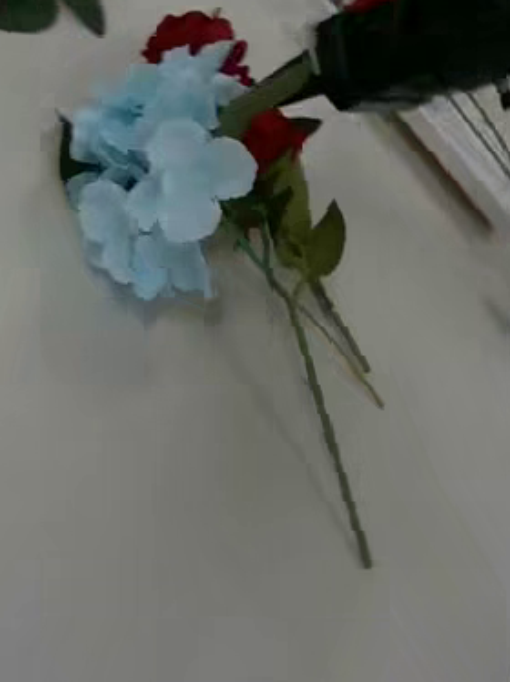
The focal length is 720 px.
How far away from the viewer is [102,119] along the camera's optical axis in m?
0.416

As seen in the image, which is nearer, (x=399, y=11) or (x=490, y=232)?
(x=399, y=11)

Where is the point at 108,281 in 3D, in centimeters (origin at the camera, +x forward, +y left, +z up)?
(43.3, 8.9, 3.7)

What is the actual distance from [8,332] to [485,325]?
44.7 cm

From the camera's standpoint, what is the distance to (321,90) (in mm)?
476

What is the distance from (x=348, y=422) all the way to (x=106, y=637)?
0.223 metres

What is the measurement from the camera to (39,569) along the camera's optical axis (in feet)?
1.096

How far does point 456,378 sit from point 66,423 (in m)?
0.345

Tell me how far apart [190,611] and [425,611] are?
0.168 m

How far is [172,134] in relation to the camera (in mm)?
370

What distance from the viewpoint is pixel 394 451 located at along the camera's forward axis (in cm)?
51.2

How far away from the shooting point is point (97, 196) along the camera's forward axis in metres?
0.410

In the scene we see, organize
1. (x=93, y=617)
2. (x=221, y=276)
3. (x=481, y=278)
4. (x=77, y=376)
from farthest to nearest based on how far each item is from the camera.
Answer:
(x=481, y=278)
(x=221, y=276)
(x=77, y=376)
(x=93, y=617)

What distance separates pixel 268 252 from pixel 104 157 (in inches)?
5.92

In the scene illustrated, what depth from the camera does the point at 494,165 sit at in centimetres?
84.8

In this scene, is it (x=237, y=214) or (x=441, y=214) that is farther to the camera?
(x=441, y=214)

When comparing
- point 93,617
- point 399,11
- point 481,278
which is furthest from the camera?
point 481,278

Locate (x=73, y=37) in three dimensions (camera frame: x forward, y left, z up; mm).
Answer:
(521, 138, 232)

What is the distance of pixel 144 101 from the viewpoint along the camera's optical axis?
0.409 meters

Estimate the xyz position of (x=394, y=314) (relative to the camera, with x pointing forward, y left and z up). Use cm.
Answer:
(59.1, -11.4, 2.3)

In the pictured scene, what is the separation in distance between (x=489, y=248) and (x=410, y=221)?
119mm

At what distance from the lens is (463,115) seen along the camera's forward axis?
862 millimetres

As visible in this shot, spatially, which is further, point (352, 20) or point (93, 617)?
point (352, 20)
